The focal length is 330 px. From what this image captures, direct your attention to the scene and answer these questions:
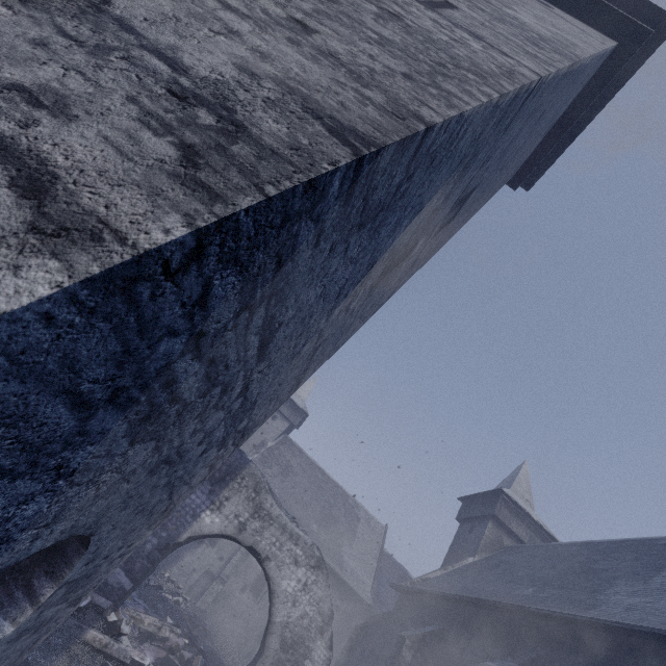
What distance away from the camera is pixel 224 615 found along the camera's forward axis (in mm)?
20672

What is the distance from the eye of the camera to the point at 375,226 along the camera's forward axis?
6.88 feet

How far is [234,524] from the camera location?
310 inches

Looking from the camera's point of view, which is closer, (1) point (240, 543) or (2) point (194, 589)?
(1) point (240, 543)

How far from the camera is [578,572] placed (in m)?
12.1

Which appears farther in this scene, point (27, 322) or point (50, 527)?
point (50, 527)

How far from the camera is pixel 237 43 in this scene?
1531 mm

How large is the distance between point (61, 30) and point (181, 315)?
1.11 metres

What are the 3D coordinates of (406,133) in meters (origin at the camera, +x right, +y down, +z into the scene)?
(0.34, -0.92, 1.53)

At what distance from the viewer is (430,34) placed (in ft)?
8.80

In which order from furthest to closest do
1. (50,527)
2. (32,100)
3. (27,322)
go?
1. (50,527)
2. (32,100)
3. (27,322)

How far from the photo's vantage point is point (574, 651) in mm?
8492

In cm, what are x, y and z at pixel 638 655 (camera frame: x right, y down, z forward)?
(678, 715, 739)

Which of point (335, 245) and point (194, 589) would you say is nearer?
point (335, 245)

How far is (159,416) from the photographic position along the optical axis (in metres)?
1.47

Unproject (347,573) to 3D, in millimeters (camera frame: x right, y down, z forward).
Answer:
(1004, 17216, 23797)

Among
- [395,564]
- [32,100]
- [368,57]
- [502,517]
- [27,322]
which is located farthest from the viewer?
[395,564]

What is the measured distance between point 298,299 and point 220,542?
26.3m

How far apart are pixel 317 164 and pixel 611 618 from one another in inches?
484

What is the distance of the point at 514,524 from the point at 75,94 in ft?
82.9

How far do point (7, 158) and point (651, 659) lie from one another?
1241 cm

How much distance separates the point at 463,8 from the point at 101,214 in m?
4.99

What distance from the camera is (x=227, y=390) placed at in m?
1.99
